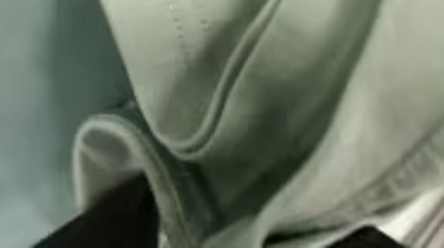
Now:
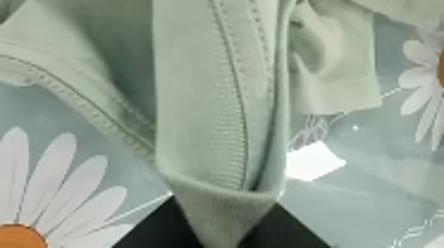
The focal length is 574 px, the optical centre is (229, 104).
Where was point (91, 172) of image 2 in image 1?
out of view
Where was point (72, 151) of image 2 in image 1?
out of view
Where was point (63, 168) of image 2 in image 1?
out of view
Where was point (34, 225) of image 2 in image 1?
out of view
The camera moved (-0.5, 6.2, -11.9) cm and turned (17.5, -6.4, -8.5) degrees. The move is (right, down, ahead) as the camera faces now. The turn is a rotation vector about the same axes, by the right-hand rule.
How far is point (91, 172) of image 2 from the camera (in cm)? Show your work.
Same point in image 1: out of view, so can't triangulate
Estimated depth ≈ 26.0 cm
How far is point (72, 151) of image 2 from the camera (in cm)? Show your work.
Same point in image 1: out of view, so can't triangulate
Estimated depth ≈ 25.3 cm
